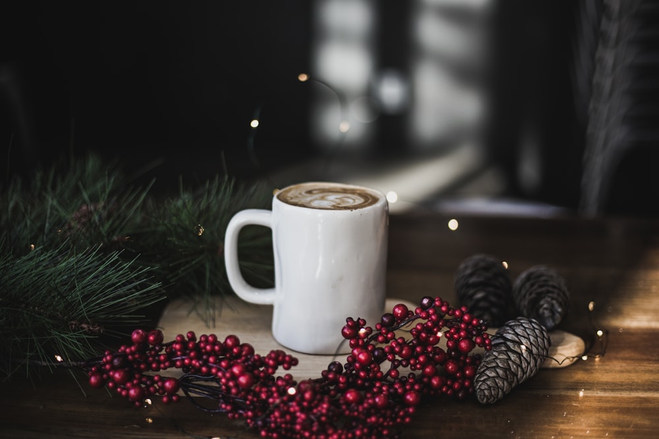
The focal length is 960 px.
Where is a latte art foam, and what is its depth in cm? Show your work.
Pixel: (328, 197)
Edge pixels: (277, 194), (379, 198)
Apparent span = √((379 − 277)² + (198 − 194)²) = 102 px
True span ≈ 7.1 cm
Distance = focal length × true span / apparent span = 960 × 7.1 / 102 = 66.8 cm
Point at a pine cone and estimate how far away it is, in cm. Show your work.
Pixel: (511, 359)
Edge pixels: (478, 401), (539, 323)
Apparent span = √((539 − 478)² + (401 − 323)²) = 99 px
True span ≈ 6.2 cm
Distance = focal length × true span / apparent span = 960 × 6.2 / 99 = 60.1 cm
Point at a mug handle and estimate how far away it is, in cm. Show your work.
Pixel: (233, 256)
Edge pixels: (242, 210), (248, 301)
Apparent span = √((248 − 242)² + (301 − 210)²) = 91 px
True span ≈ 6.3 cm
Distance = focal length × true span / apparent span = 960 × 6.3 / 91 = 66.5 cm
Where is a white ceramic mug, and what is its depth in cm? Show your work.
Pixel: (318, 261)
Edge pixels: (300, 351), (335, 183)
Apparent span = √((335 − 300)² + (351 − 183)²) = 172 px
True span ≈ 11.3 cm
Distance = focal length × true span / apparent span = 960 × 11.3 / 172 = 63.1 cm
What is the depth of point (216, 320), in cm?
69.3
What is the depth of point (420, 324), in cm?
58.2
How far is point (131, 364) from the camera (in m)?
0.581
